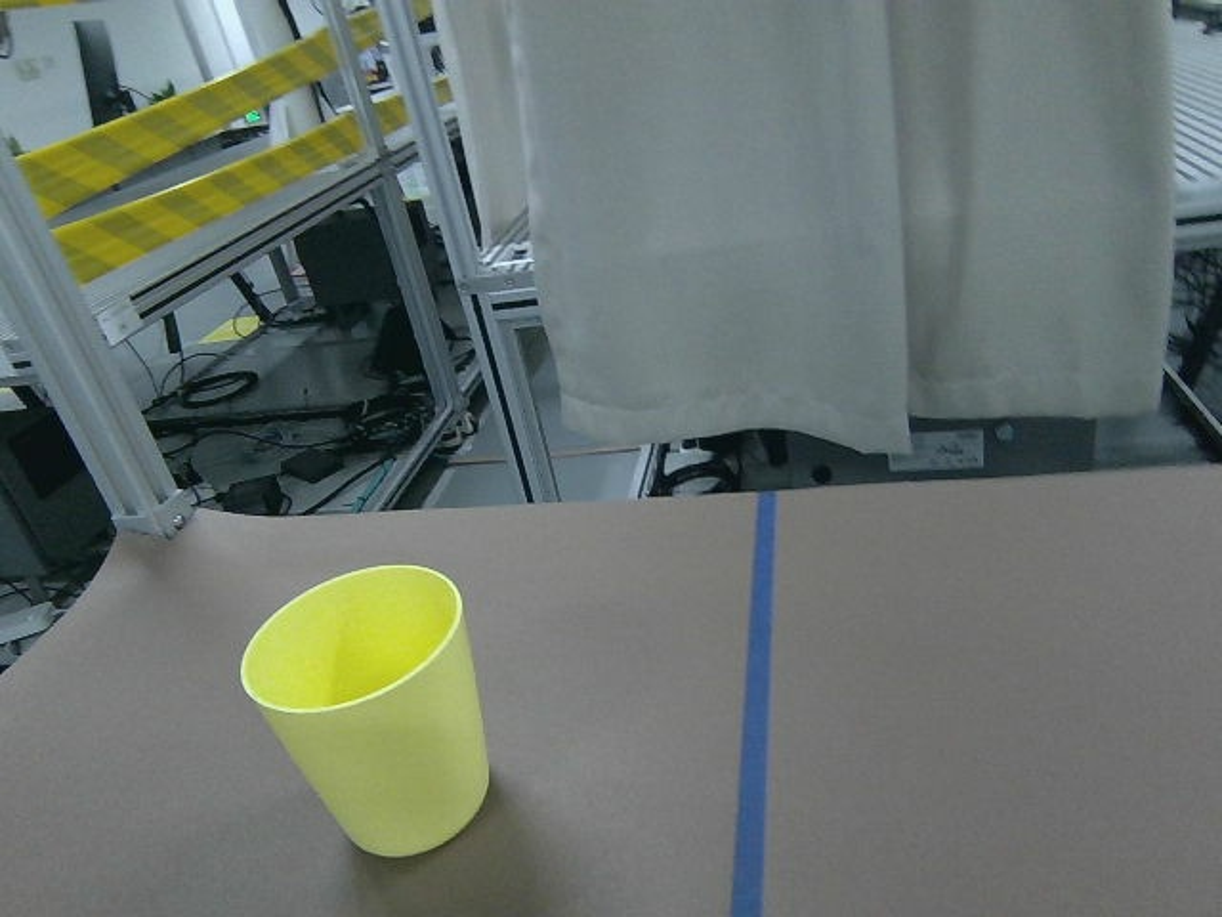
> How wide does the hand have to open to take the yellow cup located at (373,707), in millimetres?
Probably around 69 millimetres.
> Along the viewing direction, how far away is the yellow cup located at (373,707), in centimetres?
Maybe 28.2 centimetres.
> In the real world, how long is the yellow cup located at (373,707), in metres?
0.108 metres or so.
